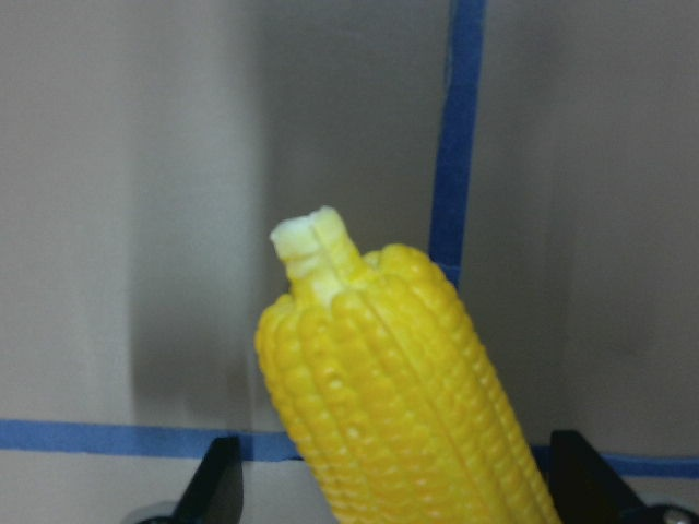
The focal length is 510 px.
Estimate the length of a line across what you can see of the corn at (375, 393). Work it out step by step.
Real span: about 5.0 cm
Edge pixels: (289, 434), (480, 344)
Span in pixels = sqrt((480 - 289)^2 + (434 - 344)^2) = 211 px
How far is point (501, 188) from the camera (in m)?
0.15
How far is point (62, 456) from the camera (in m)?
0.16
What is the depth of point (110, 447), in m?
0.16
